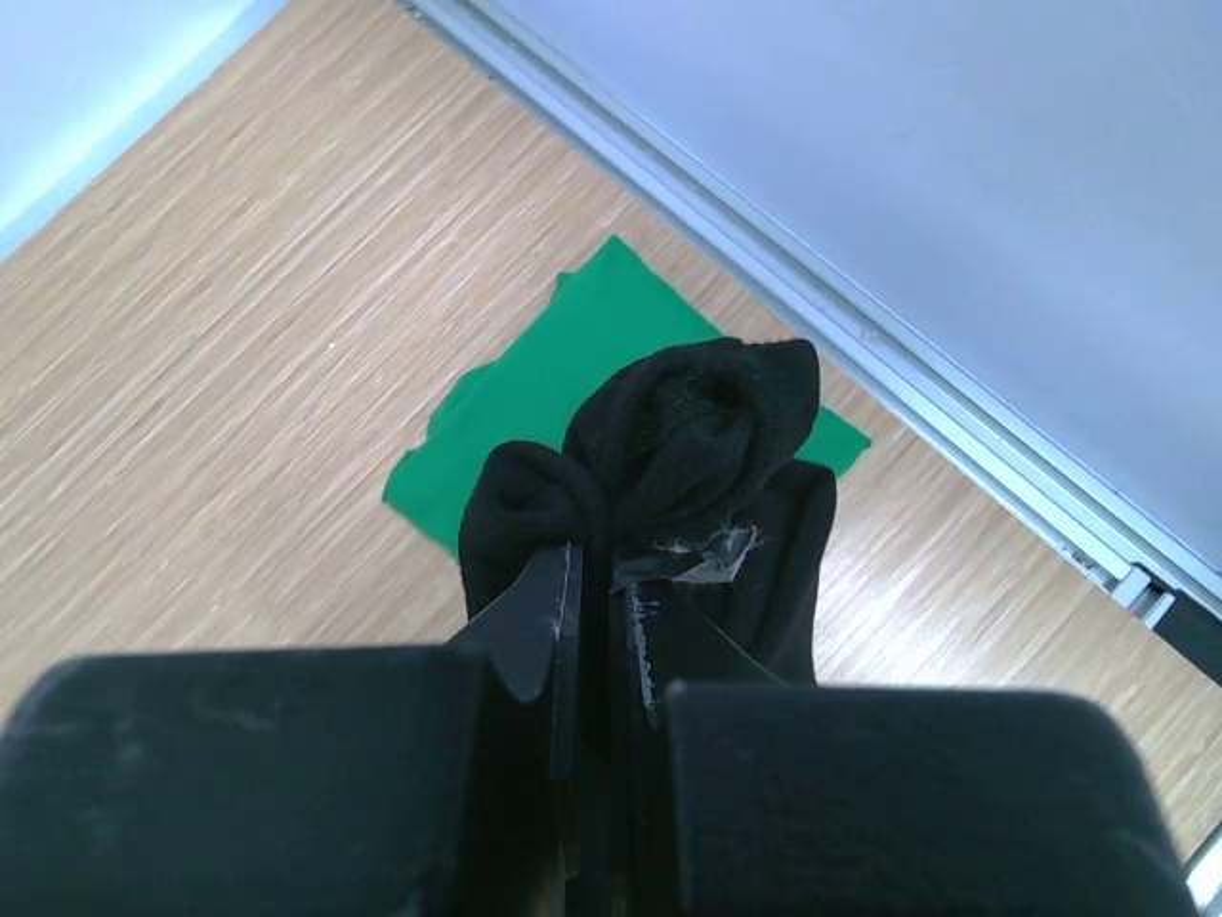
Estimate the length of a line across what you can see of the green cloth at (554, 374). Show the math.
Actual size: about 17.8 cm
Endpoints: (396, 507), (664, 283)
Size in the image = sqrt((664 - 396)^2 + (507 - 283)^2) = 349 px
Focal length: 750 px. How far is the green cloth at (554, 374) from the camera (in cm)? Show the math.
Depth = focal length * actual size / size in the image = 750 * 17.8 / 349 = 38.3 cm
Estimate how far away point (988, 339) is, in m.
0.400
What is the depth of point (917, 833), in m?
0.028
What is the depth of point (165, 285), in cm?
45.8
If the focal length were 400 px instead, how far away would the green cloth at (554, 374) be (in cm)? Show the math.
Depth = focal length * actual size / size in the image = 400 * 17.8 / 349 = 20.4 cm
